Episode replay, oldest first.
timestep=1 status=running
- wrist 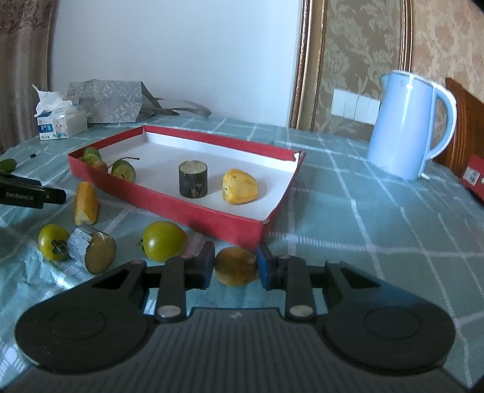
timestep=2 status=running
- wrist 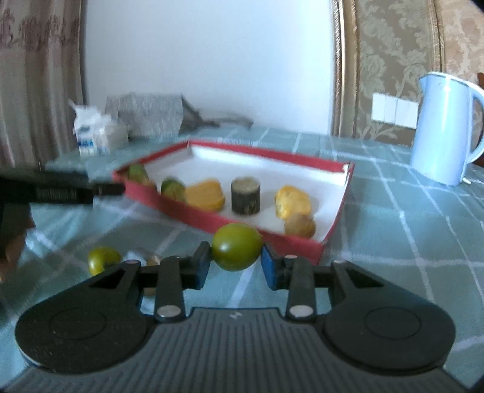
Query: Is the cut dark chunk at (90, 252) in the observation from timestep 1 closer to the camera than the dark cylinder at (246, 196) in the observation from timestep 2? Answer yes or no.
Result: Yes.
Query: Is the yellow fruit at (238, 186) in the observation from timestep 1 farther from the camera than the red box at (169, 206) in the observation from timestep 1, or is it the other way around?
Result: yellow fruit
